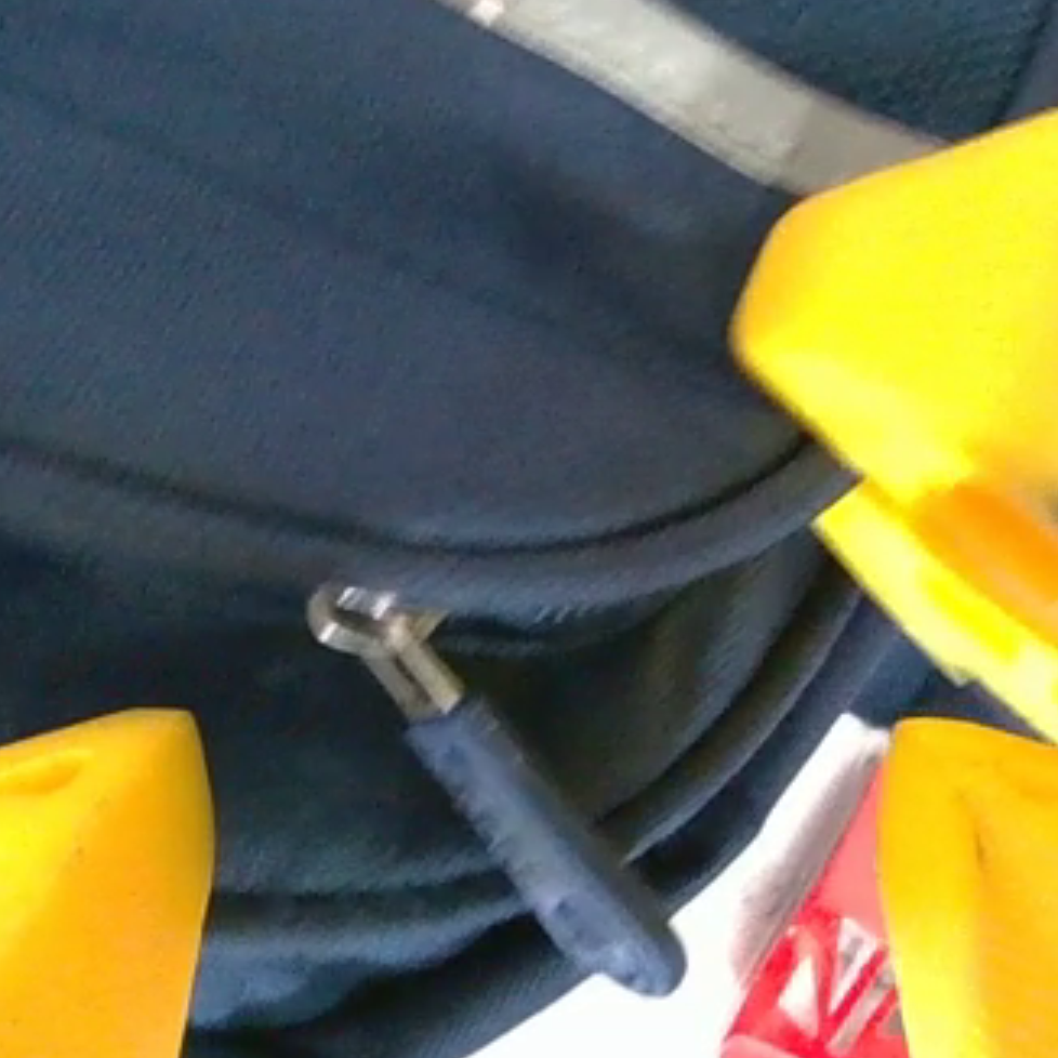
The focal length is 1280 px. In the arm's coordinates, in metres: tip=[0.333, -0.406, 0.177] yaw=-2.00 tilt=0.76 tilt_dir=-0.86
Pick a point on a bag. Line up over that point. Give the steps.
Bag: at (108, 199)
Where the gripper would land: (517, 771)
Offset right in the picture ≈ -0.034 m
Offset up in the picture ≈ 0.043 m
Picture right, in the arm's axes = (cos(yaw), sin(yaw)) = (cos(-2.00), sin(-2.00)) = (-0.416, -0.909)
Picture up, in the arm's axes = (-sin(yaw), cos(yaw)) = (0.909, -0.416)
Move = offset right × picture right + offset up × picture up = -0.034 × (-0.416, -0.909) + 0.043 × (0.909, -0.416) = (0.053, 0.013) m
New position = tip + move = (0.333, -0.406) + (0.053, 0.013) = (0.386, -0.393) m
Distance to move = √(0.053² + 0.013²) = 0.055 m
Already lined up (within 0.02 m)? 0.055 ≥ 0.02, so no
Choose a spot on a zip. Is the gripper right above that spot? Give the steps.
Zip: at (592, 903)
Where the gripper would land: (517, 771)
Offset right in the picture ≈ 0.007 m
Offset up in the picture ≈ -0.010 m
Picture right, in the arm's axes = (cos(yaw), sin(yaw)) = (cos(-2.00), sin(-2.00)) = (-0.416, -0.909)
Picture up, in the arm's axes = (-sin(yaw), cos(yaw)) = (0.909, -0.416)
Move = offset right × picture right + offset up × picture up = 0.007 × (-0.416, -0.909) + (-0.010) × (0.909, -0.416) = (-0.012, -0.002) m
New position = tip + move = (0.333, -0.406) + (-0.012, -0.002) = (0.321, -0.408) m
Distance to move = √((-0.012)² + (-0.002)²) = 0.012 m
Lined up (within 0.02 m)? 0.012 < 0.02, so yes
